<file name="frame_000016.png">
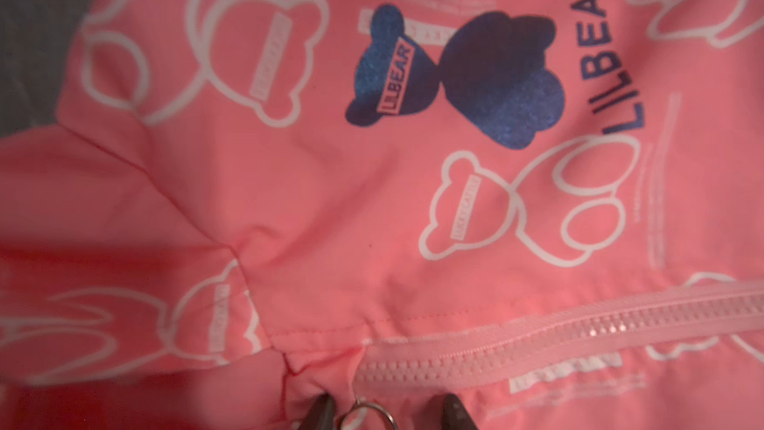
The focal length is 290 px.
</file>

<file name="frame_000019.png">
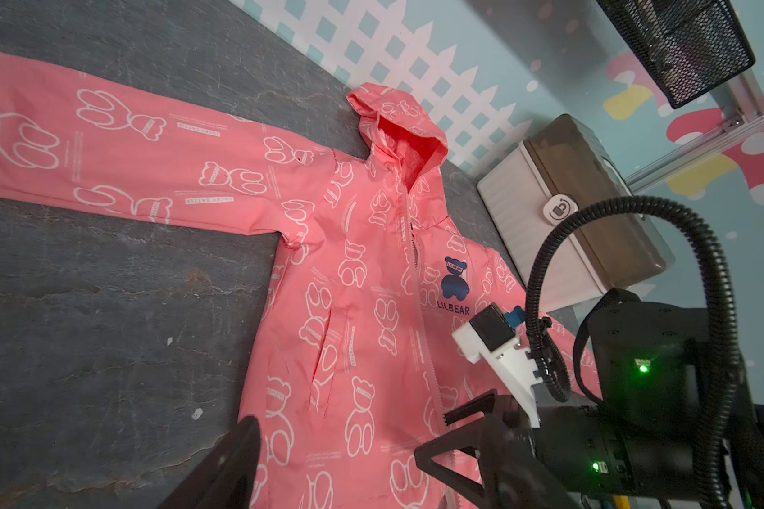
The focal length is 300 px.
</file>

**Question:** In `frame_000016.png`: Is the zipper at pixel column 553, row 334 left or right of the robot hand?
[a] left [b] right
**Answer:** [b]

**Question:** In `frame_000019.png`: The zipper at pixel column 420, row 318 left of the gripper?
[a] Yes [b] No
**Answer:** [b]

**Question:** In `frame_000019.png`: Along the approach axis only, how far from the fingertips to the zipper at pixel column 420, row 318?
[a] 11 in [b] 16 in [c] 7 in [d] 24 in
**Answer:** [a]

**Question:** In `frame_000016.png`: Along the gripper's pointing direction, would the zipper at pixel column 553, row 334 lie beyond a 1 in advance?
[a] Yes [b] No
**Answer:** [b]

